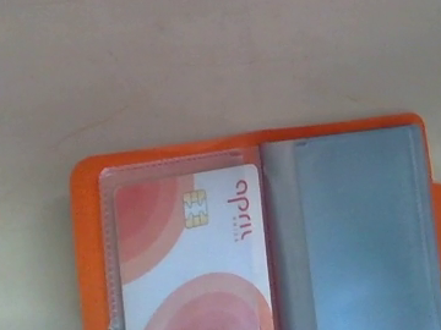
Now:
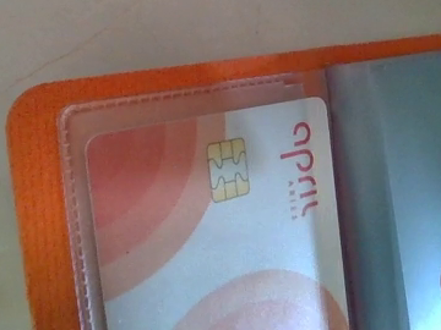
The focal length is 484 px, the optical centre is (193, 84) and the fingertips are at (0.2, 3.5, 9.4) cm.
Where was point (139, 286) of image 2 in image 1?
[142, 277]
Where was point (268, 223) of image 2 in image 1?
[220, 242]
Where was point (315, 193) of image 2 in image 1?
[250, 225]
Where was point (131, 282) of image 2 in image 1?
[138, 274]
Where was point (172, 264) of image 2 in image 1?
[161, 264]
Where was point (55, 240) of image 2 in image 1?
[95, 247]
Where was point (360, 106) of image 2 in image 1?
[282, 170]
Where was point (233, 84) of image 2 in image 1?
[200, 156]
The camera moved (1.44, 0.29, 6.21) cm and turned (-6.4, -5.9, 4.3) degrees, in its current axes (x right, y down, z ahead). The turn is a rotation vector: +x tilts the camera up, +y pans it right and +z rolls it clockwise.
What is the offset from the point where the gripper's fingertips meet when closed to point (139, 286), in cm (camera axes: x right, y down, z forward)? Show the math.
Same point in image 1: (142, 277)
Lens distortion: small
Without the rotation = (142, 277) rotated by (6.4, 5.9, -4.3) degrees = (205, 217)
Parallax in y = 217 − 286 = -69 px
Pixels from centre = 217 − 84 = 133 px
Depth = (focal length × move down − pixels from centre × move ahead) ÷ parallax = (484 × 0.29 − 133 × 6.21) ÷ (-69) = (140.36 − 825.93) ÷ (-69) = -685.57 ÷ (-69) = 9.9 cm
Right of the camera = (x − centre x) × depth ÷ focal length = (139 − 193) × 9.9 ÷ 484 = -1.1 cm
Down from the camera = (y − centre y) × depth ÷ focal length = (286 − 84) × 9.9 ÷ 484 = 4.1 cm
From the fingertips = (right, down, depth) − fingertips = (-1.1, 4.1, 9.9) − (0.2, 3.5, 9.4) = (-1.3, 0.6, 0.5) cm
If I closed now, would that point be between the fingertips? yes
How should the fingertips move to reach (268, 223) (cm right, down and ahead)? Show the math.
Same point in image 1: (220, 242)
Lens distortion: small
Without the rotation = (220, 242) rotated by (6.4, 5.9, -4.3) degrees = (279, 181)
Parallax in y = 181 − 223 = -42 px
Pixels from centre = 181 − 84 = 97 px
Depth = (focal length × move down − pixels from centre × move ahead) ÷ parallax = (484 × 0.29 − 97 × 6.21) ÷ (-42) = (140.36 − 602.37) ÷ (-42) = -462.01 ÷ (-42) = 11.0 cm
Right of the camera = (x − centre x) × depth ÷ focal length = (268 − 193) × 11.0 ÷ 484 = 1.7 cm
Down from the camera = (y − centre y) × depth ÷ focal length = (223 − 84) × 11.0 ÷ 484 = 3.2 cm
From the fingertips = (right, down, depth) − fingertips = (1.7, 3.2, 11.0) − (0.2, 3.5, 9.4) = (1.5, -0.3, 1.6) cm
If I closed now, would that point be between the fingertips? no
